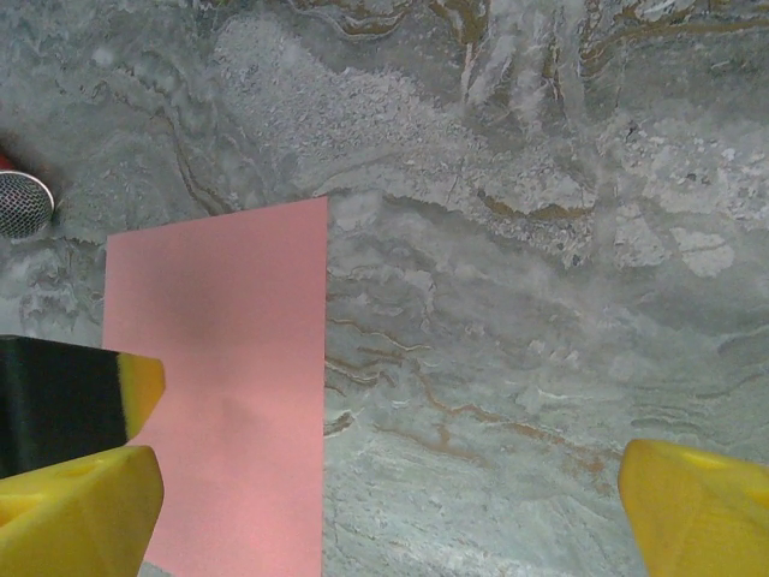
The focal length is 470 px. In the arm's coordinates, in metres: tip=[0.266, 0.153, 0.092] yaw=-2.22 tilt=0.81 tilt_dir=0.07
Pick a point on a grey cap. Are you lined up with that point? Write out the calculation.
Grey cap: at (22, 202)
Where the gripper would land if lowered straight down: (522, 417)
Gap right in the image ≈ -0.347 m
Gap up in the image ≈ 0.136 m
Image right, in the arm's axes = (cos(yaw), sin(yaw)) = (cos(-2.22), sin(-2.22)) = (-0.605, -0.797)
Image up, in the arm's axes = (-sin(yaw), cos(yaw)) = (0.797, -0.605)
Move = gap right × image right + gap up × image up = -0.347 × (-0.605, -0.797) + 0.136 × (0.797, -0.605) = (0.318, 0.194) m
New position = tip + move = (0.266, 0.153) + (0.318, 0.194) = (0.584, 0.347) m
Length of the move = √(0.318² + 0.194²) = 0.373 m
Lined up (within 0.02 m)? 0.373 ≥ 0.02, so no
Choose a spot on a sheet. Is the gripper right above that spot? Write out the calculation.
Sheet: at (227, 374)
Where the gripper would land if lowered straight down: (522, 417)
Gap right in the image ≈ -0.152 m
Gap up in the image ≈ 0.014 m
Image right, in the arm's axes = (cos(yaw), sin(yaw)) = (cos(-2.22), sin(-2.22)) = (-0.605, -0.797)
Image up, in the arm's axes = (-sin(yaw), cos(yaw)) = (0.797, -0.605)
Move = gap right × image right + gap up × image up = -0.152 × (-0.605, -0.797) + 0.014 × (0.797, -0.605) = (0.103, 0.113) m
New position = tip + move = (0.266, 0.153) + (0.103, 0.113) = (0.369, 0.266) m
Length of the move = √(0.103² + 0.113²) = 0.153 m
Lined up (within 0.02 m)? 0.153 ≥ 0.02, so no
